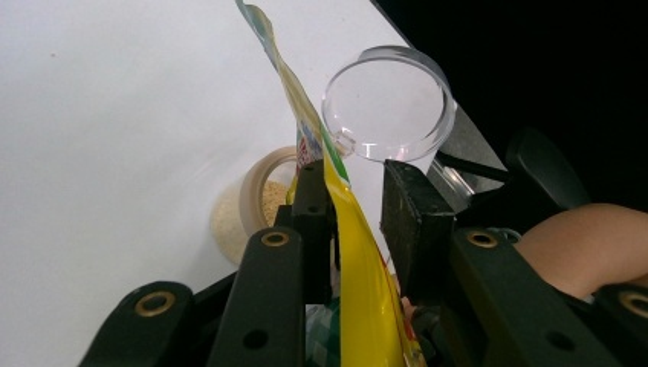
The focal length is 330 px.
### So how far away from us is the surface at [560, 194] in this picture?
That's 39.7 cm.

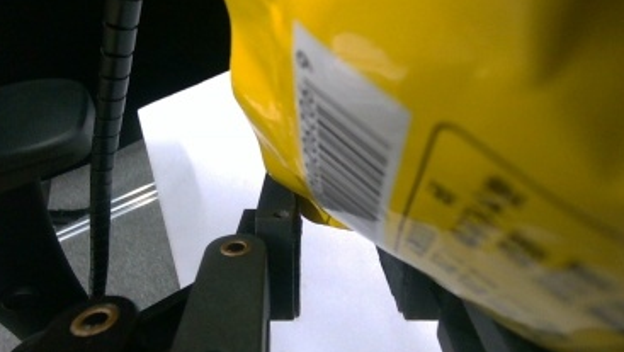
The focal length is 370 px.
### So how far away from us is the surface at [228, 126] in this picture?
That's 30.8 cm.

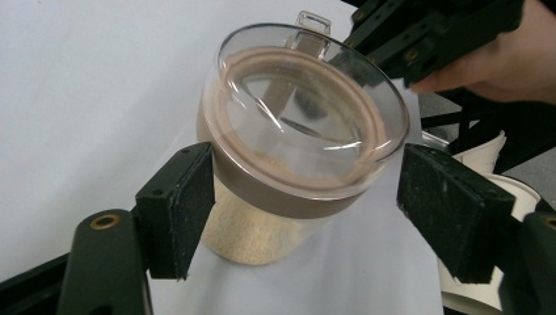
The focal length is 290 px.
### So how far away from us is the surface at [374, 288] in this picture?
That's 18.4 cm.

